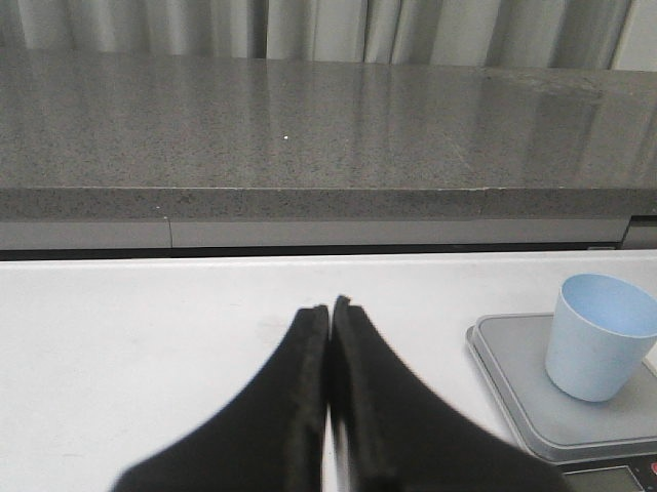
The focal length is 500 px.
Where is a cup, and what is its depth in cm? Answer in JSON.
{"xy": [601, 335], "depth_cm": 36.5}
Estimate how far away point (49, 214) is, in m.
0.56
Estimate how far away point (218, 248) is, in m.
0.62
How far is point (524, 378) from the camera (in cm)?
42.7
